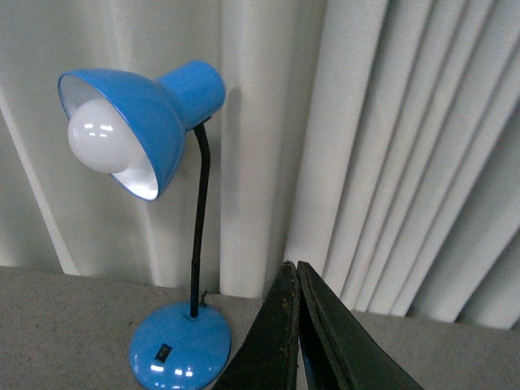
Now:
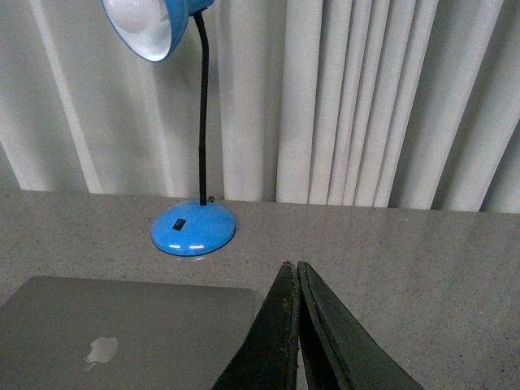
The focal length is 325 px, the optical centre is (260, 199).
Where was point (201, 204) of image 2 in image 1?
[192, 314]
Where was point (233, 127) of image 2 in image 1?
[235, 228]
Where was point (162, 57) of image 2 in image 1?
[147, 198]
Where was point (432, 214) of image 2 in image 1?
[459, 332]
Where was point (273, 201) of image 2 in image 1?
hidden
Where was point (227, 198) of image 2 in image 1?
[222, 292]
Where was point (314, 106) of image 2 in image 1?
[334, 218]
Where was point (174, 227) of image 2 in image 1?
[157, 358]
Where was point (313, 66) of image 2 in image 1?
[338, 180]
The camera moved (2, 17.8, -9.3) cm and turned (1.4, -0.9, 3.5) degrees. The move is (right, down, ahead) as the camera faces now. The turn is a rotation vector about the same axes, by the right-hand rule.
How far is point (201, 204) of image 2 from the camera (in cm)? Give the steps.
Same point in image 1: (192, 314)
Lens distortion: small
Corrected for the turn = (192, 314) rotated by (-1.4, 0.9, -3.5) degrees = (204, 326)
Shift in y = 326 - 204 = 122 px
Pixels from centre = 326 - 199 = 127 px
Depth = (focal length × move down - pixels from centre × move ahead) / shift = (325 × 17.8 - 127 × (-9.3)) / 122 = (5785 - (-1181.1)) / 122 = 6966.1 / 122 = 57.1 cm
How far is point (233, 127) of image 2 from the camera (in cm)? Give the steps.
Same point in image 1: (235, 228)
Lens distortion: small
Corrected for the turn = (235, 228) rotated by (-1.4, 0.9, -3.5) degrees = (242, 237)
Shift in y = 237 - 127 = 110 px
Pixels from centre = 237 - 199 = 38 px
Depth = (focal length × move down - pixels from centre × move ahead) / shift = (325 × 17.8 - 38 × (-9.3)) / 110 = (5785 - (-353.4)) / 110 = 6138.4 / 110 = 55.8 cm
